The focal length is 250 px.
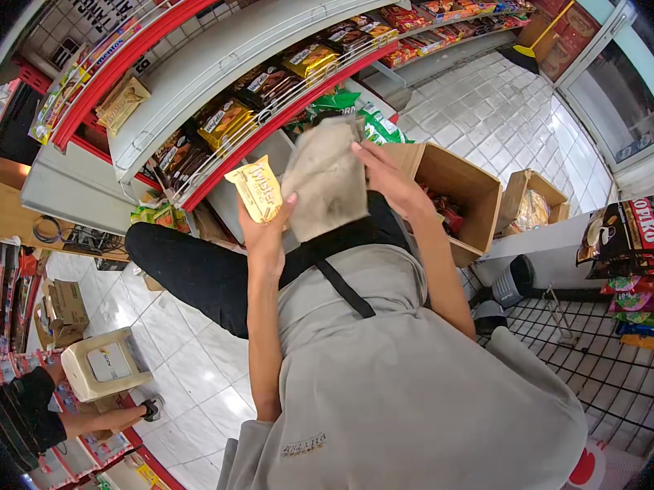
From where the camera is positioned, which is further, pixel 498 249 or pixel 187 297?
pixel 498 249

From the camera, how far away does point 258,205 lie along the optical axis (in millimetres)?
401

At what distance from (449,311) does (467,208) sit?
2.020 ft

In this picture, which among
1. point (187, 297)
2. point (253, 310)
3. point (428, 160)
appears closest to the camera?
point (253, 310)

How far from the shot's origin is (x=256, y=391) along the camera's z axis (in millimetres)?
414

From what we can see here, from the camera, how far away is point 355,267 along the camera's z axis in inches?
17.89

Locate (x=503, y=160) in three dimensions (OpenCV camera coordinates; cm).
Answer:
(108.4, -51.9, 119.9)

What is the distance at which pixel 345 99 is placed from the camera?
2.521 ft

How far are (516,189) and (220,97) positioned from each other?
1164 mm

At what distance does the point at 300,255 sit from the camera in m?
0.566

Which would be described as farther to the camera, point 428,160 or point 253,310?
point 428,160

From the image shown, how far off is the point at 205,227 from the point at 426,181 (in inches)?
34.87

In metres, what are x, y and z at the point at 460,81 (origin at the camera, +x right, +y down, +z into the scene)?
(0.935, -1.150, 1.300)

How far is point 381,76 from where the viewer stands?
47.01 inches

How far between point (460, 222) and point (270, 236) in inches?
31.80

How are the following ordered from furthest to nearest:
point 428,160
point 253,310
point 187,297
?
point 428,160
point 187,297
point 253,310

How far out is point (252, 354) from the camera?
1.350 ft

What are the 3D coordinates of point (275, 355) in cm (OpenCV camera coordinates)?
(-9.5, 20.1, 42.1)

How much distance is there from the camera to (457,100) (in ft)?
4.244

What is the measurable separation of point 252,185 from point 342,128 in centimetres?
17.3

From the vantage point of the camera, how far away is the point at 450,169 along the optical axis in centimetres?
78.7

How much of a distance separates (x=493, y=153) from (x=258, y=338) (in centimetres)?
156.6
